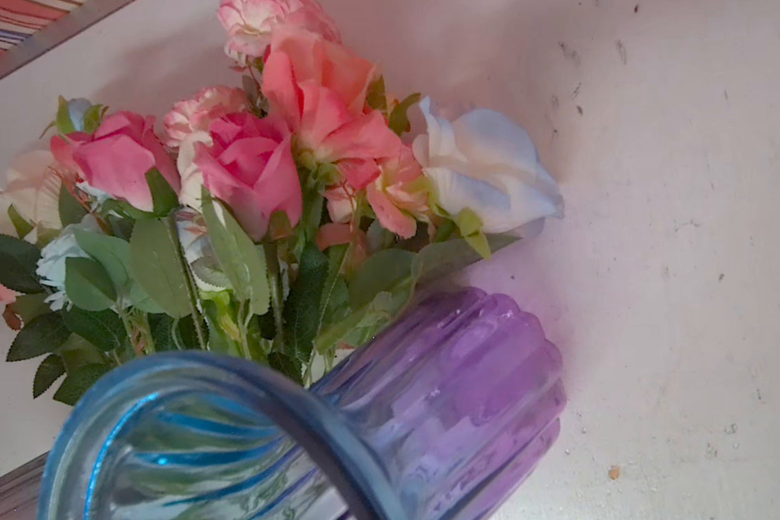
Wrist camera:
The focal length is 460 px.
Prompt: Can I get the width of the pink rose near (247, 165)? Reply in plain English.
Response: 4.1 cm or so.

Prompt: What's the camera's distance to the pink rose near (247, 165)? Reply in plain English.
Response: I'd say 21.2 cm.

